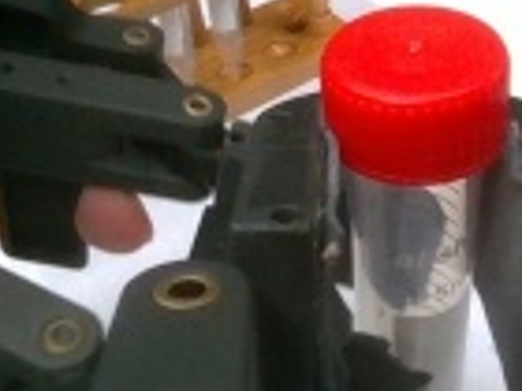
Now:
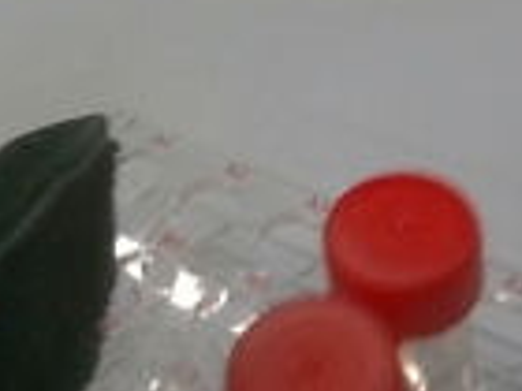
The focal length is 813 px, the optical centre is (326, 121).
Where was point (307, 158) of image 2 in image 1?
out of view
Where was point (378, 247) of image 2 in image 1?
on the gripper
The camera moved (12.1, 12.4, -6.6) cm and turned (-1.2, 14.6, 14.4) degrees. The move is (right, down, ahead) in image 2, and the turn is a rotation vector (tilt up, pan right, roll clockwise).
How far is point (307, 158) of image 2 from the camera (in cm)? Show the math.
Same point in image 1: out of view, so can't triangulate
Depth ≈ 29.7 cm
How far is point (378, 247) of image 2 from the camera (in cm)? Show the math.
Same point in image 1: it moves with the camera, so can't triangulate
Depth ≈ 10.2 cm
